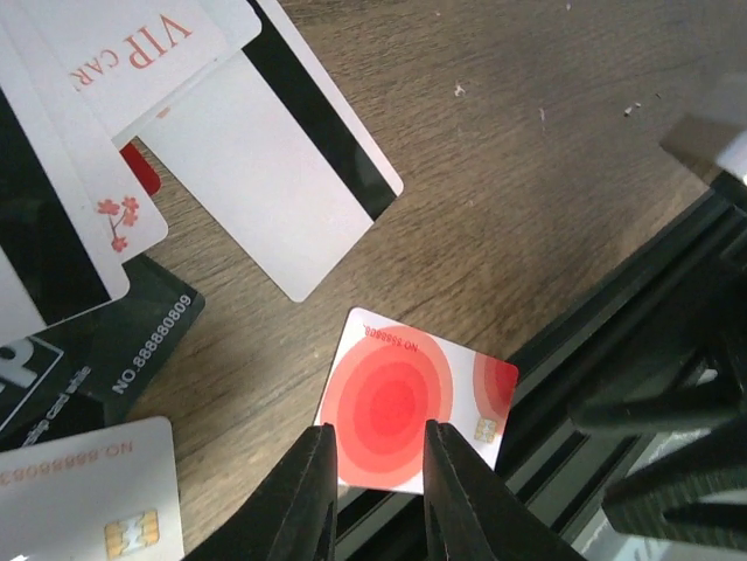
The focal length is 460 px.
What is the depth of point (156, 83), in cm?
10.3
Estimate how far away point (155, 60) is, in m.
0.102
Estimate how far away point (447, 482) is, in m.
0.072
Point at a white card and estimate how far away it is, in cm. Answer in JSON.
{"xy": [297, 189], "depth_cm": 13.0}
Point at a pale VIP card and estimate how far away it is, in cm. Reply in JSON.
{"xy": [125, 53], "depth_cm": 9.9}
